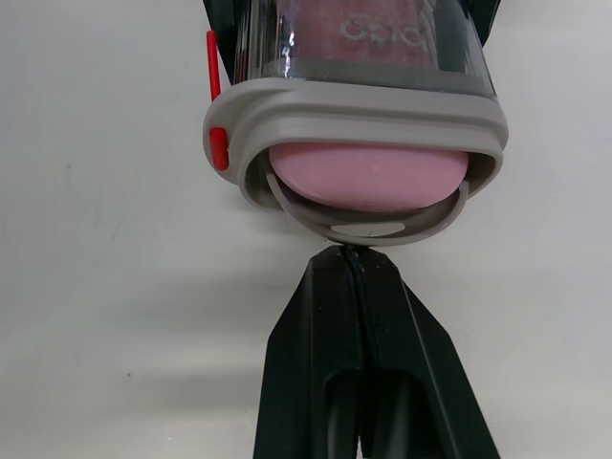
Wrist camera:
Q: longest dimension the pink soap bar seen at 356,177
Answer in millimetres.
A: Estimated 39 millimetres.
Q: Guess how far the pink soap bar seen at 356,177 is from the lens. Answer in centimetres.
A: It's roughly 7.6 centimetres from the lens.
